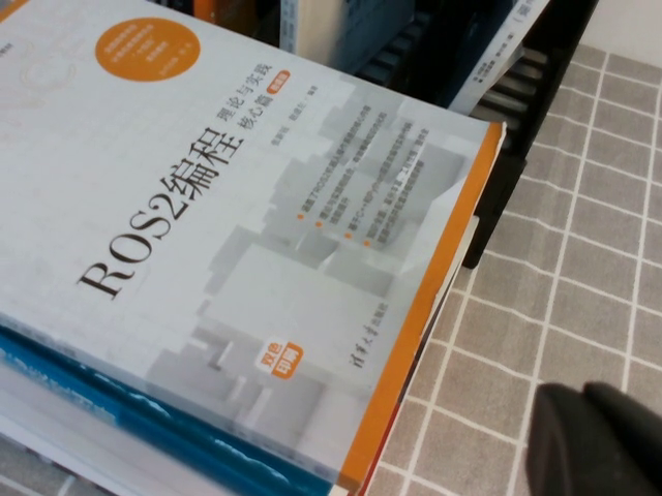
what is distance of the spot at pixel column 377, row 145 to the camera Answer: 295mm
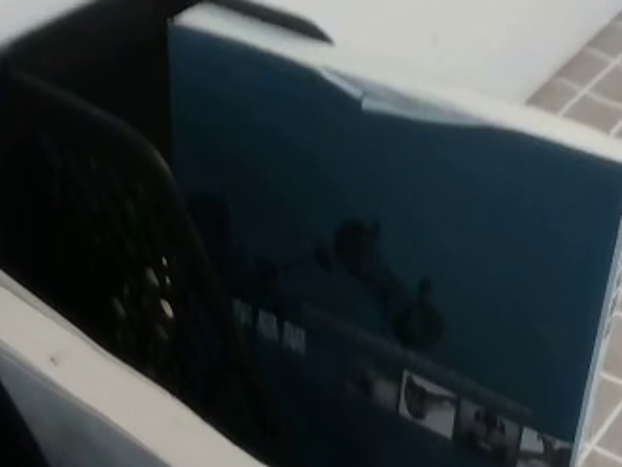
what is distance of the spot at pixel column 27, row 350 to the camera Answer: 305mm
